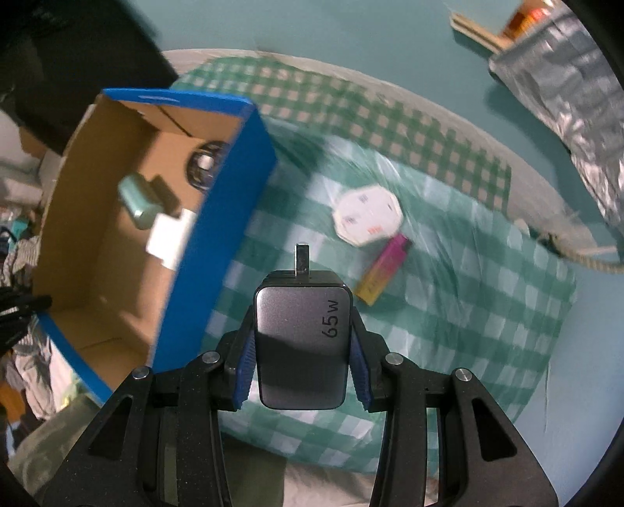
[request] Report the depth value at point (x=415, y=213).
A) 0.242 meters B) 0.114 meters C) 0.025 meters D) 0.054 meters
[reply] A
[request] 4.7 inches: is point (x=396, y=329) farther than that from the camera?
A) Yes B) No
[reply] A
